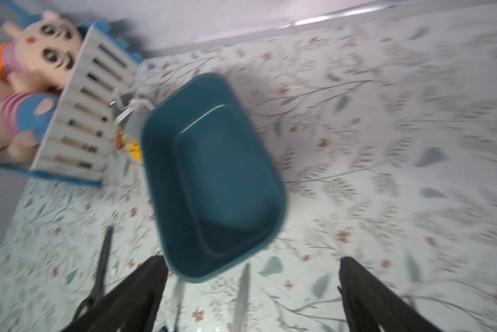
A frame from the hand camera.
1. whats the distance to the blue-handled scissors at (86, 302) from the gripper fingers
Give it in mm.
Around 412 mm.
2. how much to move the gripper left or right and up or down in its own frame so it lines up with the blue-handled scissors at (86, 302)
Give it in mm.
Left 291 mm and down 264 mm.
